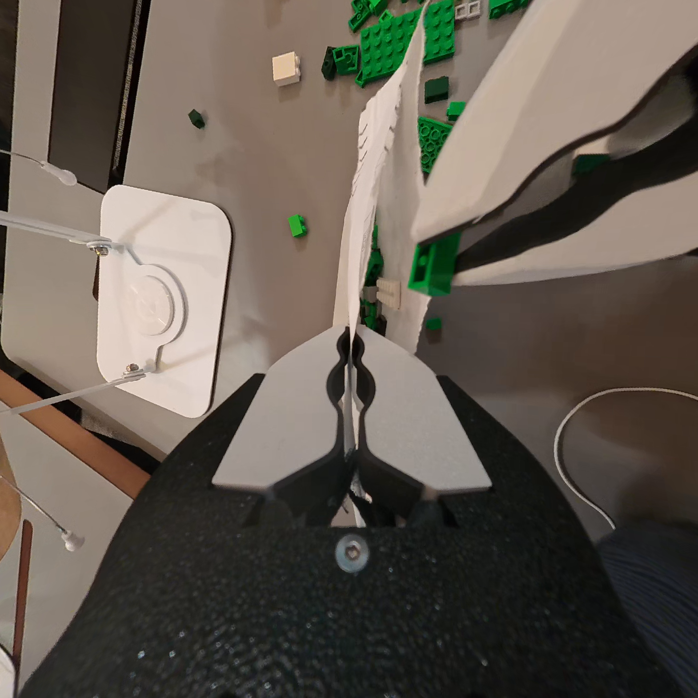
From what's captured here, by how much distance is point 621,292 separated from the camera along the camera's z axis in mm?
198

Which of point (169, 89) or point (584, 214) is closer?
point (584, 214)

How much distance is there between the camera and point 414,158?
103mm

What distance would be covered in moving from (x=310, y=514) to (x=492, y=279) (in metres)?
0.251

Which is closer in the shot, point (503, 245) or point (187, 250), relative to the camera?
point (503, 245)

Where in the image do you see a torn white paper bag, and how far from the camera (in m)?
[362,211], 0.112 m

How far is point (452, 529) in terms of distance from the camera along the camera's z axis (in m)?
0.052

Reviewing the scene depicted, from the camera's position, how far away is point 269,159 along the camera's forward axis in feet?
0.841

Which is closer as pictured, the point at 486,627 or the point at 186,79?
the point at 486,627

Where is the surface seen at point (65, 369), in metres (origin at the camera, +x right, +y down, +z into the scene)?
(-0.372, 0.026, 0.384)

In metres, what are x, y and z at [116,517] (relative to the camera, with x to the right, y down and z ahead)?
(-0.259, 0.187, 0.326)

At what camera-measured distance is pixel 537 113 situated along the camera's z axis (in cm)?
5.5

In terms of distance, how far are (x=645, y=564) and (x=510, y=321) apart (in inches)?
6.13

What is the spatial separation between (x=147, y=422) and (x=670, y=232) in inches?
17.46

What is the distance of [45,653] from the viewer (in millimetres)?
436

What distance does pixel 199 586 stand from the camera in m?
0.045

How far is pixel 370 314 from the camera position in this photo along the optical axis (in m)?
0.162

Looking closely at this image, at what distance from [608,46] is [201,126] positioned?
0.322 metres
